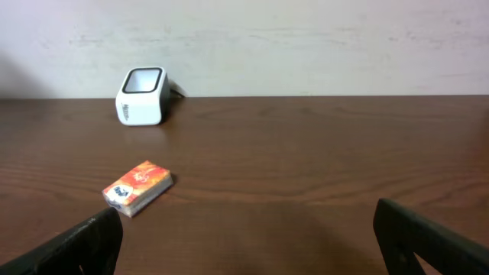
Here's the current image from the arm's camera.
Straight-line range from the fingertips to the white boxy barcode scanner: 442 mm.
